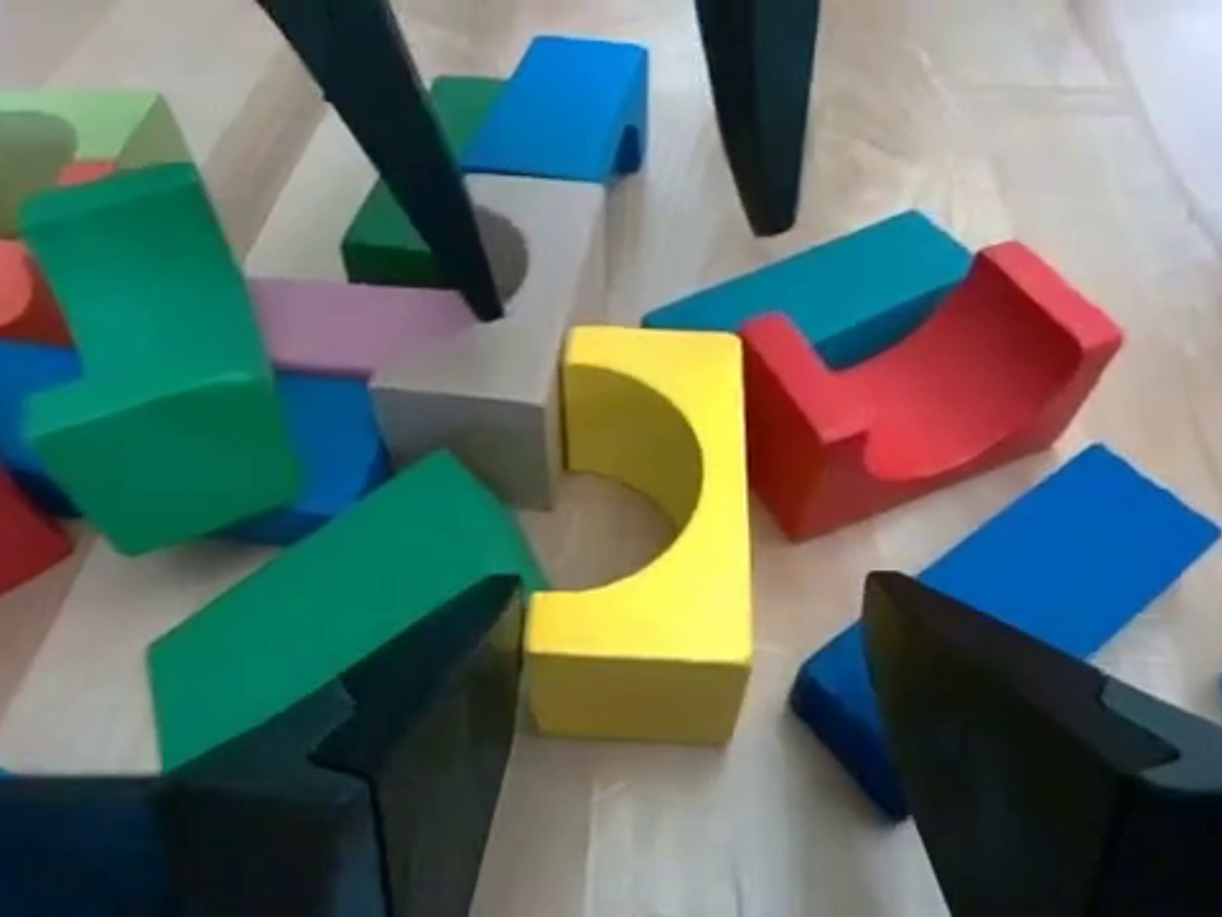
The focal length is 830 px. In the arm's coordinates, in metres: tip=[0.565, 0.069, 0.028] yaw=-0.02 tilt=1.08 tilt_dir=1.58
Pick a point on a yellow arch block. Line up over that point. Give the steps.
Yellow arch block: pixel (637, 640)
Where the gripper would land: (698, 599)
Offset right in the picture ≈ -0.008 m
Offset up in the picture ≈ -0.006 m
Picture right, in the arm's axes = (cos(yaw), sin(yaw)) = (cos(-0.02), sin(-0.02)) = (1.000, -0.020)
Picture up, in the arm's axes = (-sin(yaw), cos(yaw)) = (0.020, 1.000)
Move = offset right × picture right + offset up × picture up = -0.008 × (1.000, -0.020) + (-0.006) × (0.020, 1.000) = (-0.008, -0.006) m
New position = tip + move = (0.565, 0.069) + (-0.008, -0.006) = (0.557, 0.063) m
Distance to move = √((-0.008)² + (-0.006)²) = 0.010 m
Lined up before moving (within 0.02 m)? 0.010 < 0.02, so yes
